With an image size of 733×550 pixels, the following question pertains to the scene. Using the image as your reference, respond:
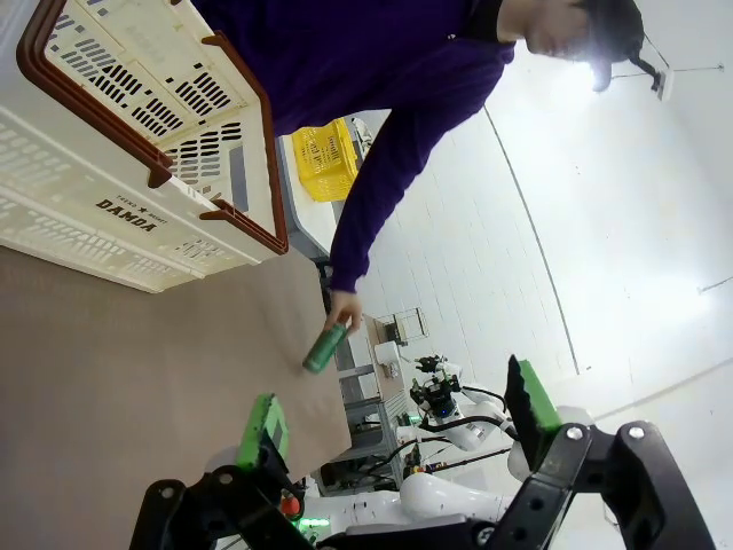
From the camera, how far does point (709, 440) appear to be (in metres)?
3.246

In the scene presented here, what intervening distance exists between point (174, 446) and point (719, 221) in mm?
5232

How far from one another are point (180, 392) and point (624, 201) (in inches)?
182.75

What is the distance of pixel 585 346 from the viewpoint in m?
3.881

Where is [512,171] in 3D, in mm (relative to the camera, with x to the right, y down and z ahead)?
(1602, -1210, 4269)

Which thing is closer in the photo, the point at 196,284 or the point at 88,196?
the point at 88,196

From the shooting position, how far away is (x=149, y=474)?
1.305ft

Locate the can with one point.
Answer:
(324,347)

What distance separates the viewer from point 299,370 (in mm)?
964

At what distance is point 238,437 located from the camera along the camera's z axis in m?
0.616

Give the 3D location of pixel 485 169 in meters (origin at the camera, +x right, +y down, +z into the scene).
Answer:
(1.312, -1.246, 4.368)

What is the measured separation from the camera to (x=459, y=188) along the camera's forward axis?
4437 millimetres

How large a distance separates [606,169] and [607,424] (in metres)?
2.761

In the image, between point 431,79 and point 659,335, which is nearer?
point 431,79

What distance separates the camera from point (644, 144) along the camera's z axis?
378.5cm

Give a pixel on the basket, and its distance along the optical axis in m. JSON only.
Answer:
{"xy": [69, 195], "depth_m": 0.254}

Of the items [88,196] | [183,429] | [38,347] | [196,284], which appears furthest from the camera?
[196,284]

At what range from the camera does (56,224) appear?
28.2 centimetres

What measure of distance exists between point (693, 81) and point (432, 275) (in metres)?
4.205
